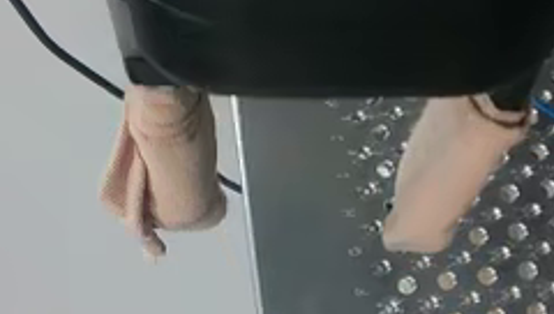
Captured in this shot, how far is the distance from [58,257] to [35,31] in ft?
0.370

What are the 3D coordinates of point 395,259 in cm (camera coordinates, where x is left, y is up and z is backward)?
(-6.0, -5.2, -35.2)

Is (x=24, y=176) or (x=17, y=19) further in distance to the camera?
(x=17, y=19)

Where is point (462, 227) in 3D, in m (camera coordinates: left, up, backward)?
(-0.095, -0.036, -0.358)

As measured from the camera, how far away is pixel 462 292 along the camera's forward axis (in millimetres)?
348

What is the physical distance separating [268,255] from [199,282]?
0.122 ft

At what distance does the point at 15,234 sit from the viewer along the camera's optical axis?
1.171ft

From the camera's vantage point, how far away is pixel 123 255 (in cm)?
35.4

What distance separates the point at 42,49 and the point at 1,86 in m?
0.030

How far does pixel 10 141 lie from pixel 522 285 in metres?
0.273

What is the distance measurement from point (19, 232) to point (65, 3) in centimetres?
13.0

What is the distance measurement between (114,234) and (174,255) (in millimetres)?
33

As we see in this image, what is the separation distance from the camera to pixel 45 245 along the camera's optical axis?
1.166 feet

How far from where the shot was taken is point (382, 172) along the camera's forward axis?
36.5 cm

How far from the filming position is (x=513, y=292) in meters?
0.348

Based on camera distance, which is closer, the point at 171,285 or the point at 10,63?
the point at 171,285

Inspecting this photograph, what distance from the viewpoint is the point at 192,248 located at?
0.355 metres

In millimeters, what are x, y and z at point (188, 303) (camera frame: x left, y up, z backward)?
(44, -73, -347)

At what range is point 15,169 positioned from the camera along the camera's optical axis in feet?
1.204

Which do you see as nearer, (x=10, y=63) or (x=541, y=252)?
(x=541, y=252)

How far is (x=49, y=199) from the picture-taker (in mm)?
362
